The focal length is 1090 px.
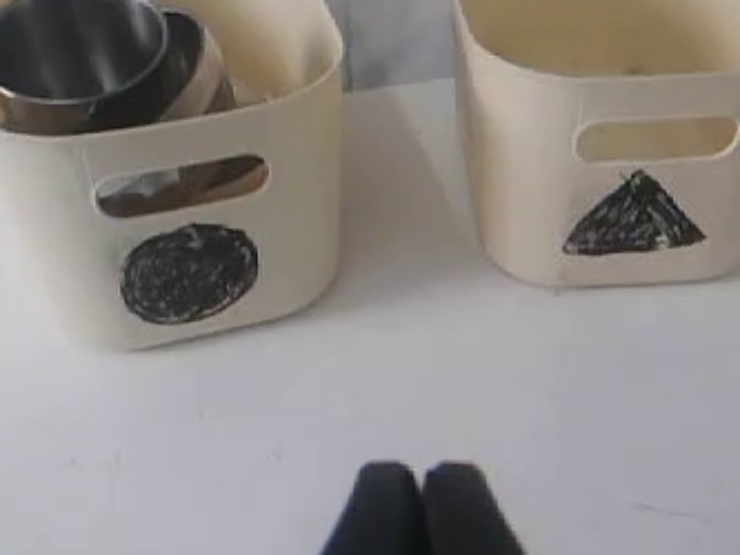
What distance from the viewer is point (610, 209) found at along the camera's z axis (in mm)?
544

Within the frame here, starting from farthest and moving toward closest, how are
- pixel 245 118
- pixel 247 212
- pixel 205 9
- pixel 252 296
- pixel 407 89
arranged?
pixel 407 89 > pixel 205 9 > pixel 252 296 > pixel 247 212 > pixel 245 118

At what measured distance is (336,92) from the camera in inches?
20.08

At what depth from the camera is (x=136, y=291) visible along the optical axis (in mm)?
537

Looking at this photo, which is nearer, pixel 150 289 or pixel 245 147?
pixel 245 147

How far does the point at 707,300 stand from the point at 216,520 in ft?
0.928

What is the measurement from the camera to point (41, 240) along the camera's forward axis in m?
0.516

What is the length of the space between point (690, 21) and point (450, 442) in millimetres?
333

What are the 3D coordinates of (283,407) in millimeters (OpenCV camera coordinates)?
(-42, 64, 541)

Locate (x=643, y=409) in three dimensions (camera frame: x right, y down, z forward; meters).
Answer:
(0.133, 0.064, 0.529)

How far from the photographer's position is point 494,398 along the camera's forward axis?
539 mm

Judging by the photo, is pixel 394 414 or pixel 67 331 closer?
pixel 394 414

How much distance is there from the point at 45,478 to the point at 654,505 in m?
0.277

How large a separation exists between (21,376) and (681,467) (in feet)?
1.078

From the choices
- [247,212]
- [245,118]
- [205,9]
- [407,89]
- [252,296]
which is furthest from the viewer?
[407,89]

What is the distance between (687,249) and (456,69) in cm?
15.8

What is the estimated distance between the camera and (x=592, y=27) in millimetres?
722

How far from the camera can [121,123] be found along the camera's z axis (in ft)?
1.573

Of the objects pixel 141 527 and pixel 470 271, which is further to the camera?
pixel 470 271

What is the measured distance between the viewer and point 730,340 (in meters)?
0.562

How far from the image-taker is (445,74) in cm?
84.3

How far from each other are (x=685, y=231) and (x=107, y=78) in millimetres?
298

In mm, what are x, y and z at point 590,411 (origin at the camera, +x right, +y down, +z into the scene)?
(107, 65, 529)
